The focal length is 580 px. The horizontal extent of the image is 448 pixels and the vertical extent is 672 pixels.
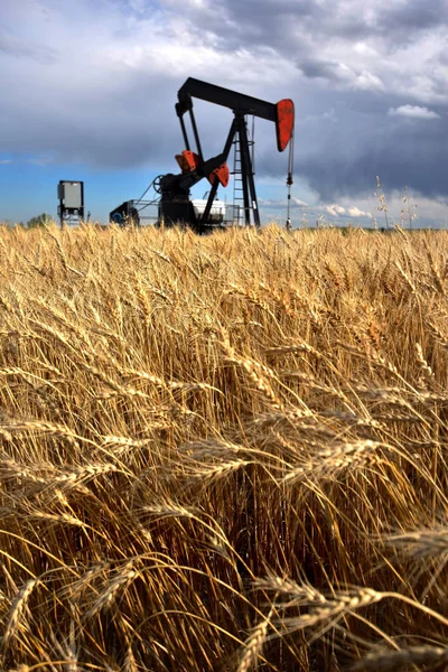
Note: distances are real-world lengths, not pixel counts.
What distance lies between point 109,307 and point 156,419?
573 mm

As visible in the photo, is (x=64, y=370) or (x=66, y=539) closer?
(x=66, y=539)

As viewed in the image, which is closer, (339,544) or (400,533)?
(400,533)

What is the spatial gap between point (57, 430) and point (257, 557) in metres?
0.58

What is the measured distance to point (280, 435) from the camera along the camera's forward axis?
1.30 metres

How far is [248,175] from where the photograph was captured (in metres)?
12.1

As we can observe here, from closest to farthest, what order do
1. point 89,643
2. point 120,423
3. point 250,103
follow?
point 89,643
point 120,423
point 250,103

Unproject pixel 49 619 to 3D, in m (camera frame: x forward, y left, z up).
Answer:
(1.44, 0.43, -0.70)

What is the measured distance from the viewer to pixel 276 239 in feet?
13.7

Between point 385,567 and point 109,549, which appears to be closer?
point 385,567

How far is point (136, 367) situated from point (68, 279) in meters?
1.47

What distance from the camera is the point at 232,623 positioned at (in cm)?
132

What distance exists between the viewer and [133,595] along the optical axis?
1413mm

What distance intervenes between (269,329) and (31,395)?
3.02 feet

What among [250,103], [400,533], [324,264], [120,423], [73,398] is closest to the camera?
[400,533]

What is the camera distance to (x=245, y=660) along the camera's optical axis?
2.86 ft

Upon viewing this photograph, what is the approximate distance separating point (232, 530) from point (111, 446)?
0.40 metres

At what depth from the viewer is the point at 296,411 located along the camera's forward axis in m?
1.12

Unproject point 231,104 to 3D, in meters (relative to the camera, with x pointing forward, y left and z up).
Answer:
(12.20, -0.15, 4.83)

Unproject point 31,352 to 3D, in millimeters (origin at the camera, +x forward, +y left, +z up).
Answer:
(2537, 835, -71)

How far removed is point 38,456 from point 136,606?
557 millimetres

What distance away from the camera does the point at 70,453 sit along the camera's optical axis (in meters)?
1.72

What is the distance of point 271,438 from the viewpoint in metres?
1.33
